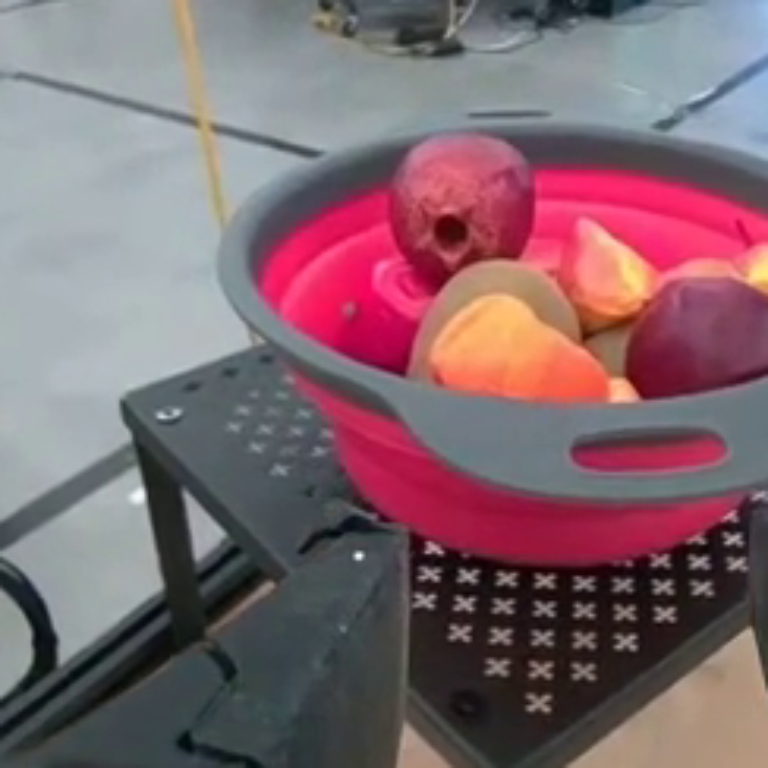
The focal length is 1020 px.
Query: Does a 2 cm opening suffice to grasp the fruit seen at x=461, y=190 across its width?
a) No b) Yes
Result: a
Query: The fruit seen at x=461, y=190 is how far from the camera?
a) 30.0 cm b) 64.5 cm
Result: a
